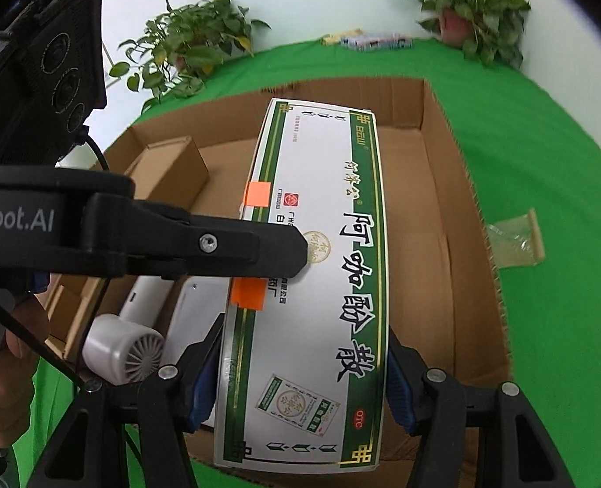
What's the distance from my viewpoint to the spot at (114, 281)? 0.180 m
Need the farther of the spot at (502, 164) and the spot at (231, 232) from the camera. The spot at (502, 164)
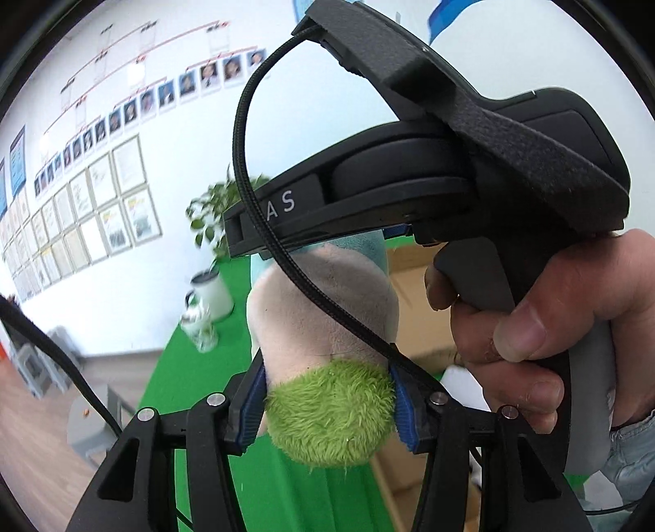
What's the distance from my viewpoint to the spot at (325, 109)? 1.128 m
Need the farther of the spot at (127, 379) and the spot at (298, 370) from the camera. The spot at (127, 379)
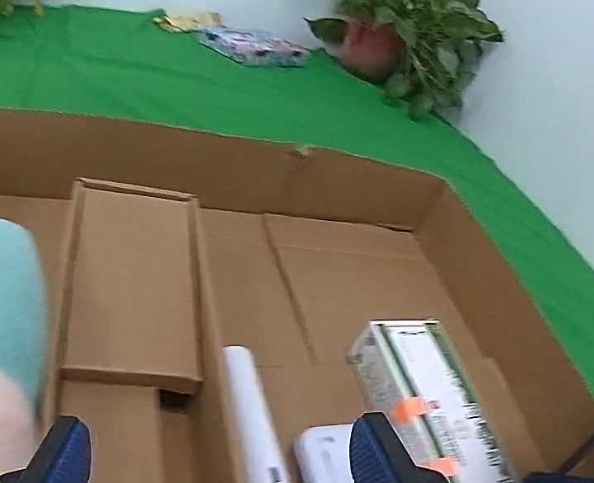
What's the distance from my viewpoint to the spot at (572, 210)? 0.915 m
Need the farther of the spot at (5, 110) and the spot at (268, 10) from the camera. The spot at (268, 10)
